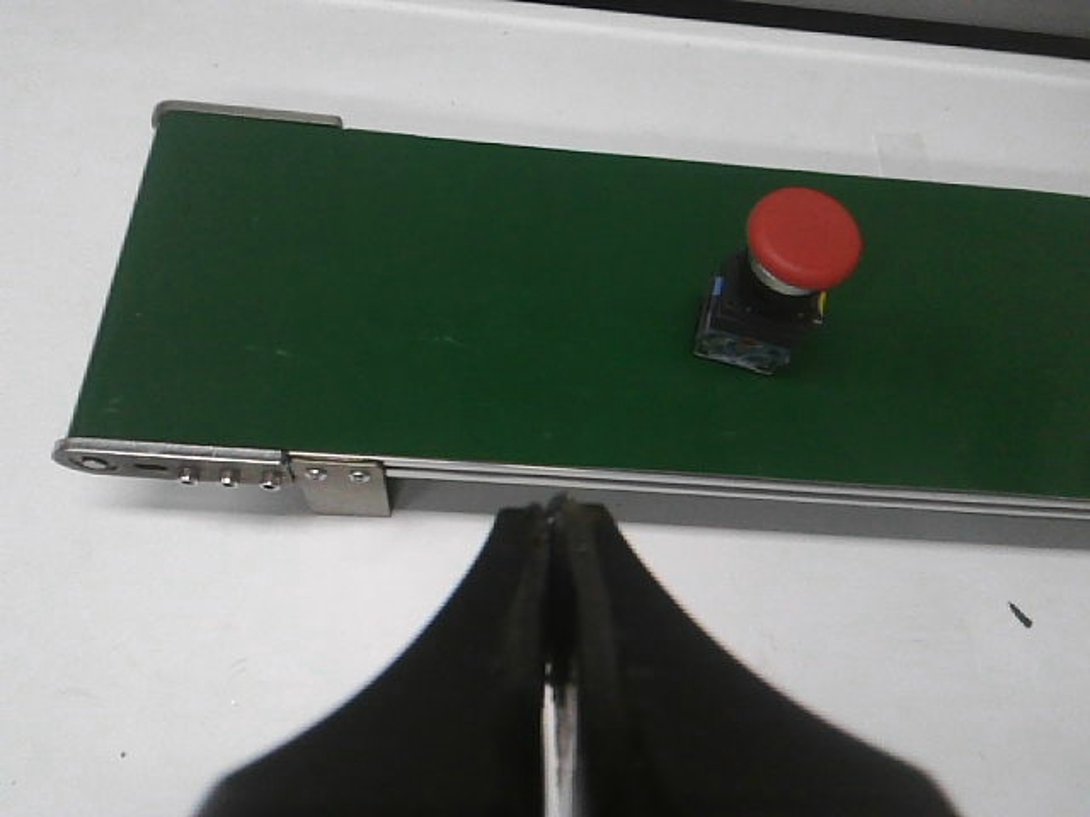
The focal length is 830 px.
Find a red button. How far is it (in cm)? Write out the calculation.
Pixel: (804, 234)
Endpoints: (751, 211), (857, 264)
Size in the image = √((857 − 751)² + (264 − 211)²) = 119 px
True size ≈ 3.8 cm
Depth = focal length × true size / size in the image = 830 × 3.8 / 119 = 26.5 cm
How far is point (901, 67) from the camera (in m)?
0.512
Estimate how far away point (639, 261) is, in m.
0.351
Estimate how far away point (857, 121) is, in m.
0.491
